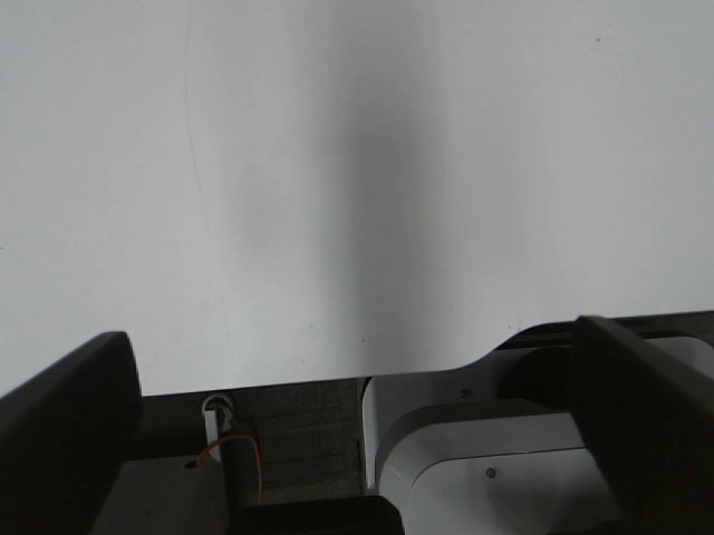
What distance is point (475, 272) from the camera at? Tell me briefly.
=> Point (475, 272) appears at a camera distance of 322 millimetres.
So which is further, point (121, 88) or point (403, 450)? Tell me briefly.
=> Comparing point (403, 450) and point (121, 88), the more distant object is point (403, 450).
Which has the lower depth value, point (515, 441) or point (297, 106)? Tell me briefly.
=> Comparing point (515, 441) with point (297, 106), the nearer to the camera is point (297, 106).
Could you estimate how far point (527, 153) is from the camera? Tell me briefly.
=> From the viewpoint of this photo, point (527, 153) is 314 millimetres away.
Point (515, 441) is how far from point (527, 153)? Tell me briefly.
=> A string stretched from point (527, 153) to point (515, 441) would measure 332 millimetres.
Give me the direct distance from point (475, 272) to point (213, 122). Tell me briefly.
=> In the real scene, point (475, 272) and point (213, 122) are separated by 170 millimetres, point to point.
